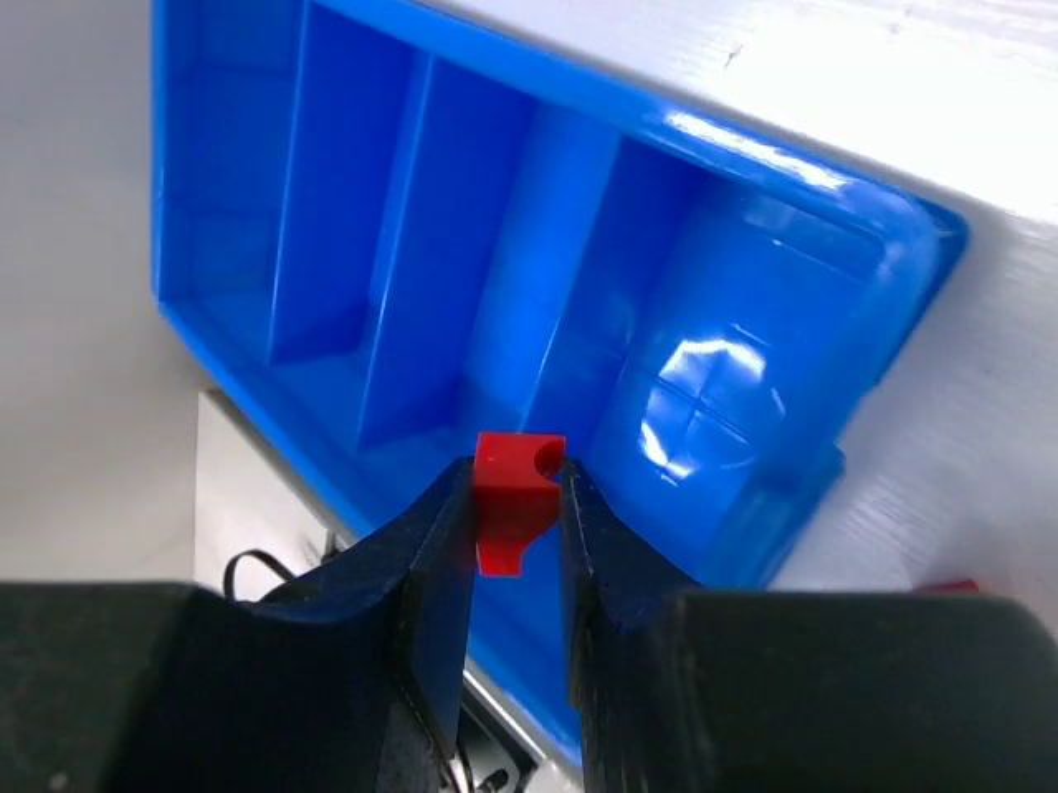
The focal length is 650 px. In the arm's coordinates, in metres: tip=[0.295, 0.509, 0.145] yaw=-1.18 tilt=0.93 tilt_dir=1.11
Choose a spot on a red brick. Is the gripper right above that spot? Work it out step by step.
Red brick: pixel (516, 478)
Spot straight below the gripper: (744, 392)
Gap right in the picture ≈ 0.009 m, after correcting for the viewing angle (in raw pixels, the point is left of the landing spot)
Gap up in the picture ≈ 0.004 m
Picture right, in the arm's axes = (cos(yaw), sin(yaw)) = (cos(-1.18), sin(-1.18)) = (0.381, -0.925)
Picture up, in the arm's axes = (-sin(yaw), cos(yaw)) = (0.925, 0.381)
Move = gap right · picture right + gap up · picture up = 0.009 · (0.381, -0.925) + 0.004 · (0.925, 0.381) = (0.007, -0.007) m
New position = tip + move = (0.295, 0.509) + (0.007, -0.007) = (0.302, 0.502) m
Length of the move = √(0.007² + (-0.007)²) = 0.010 m
Lined up (within 0.02 m)? 0.010 < 0.02, so yes
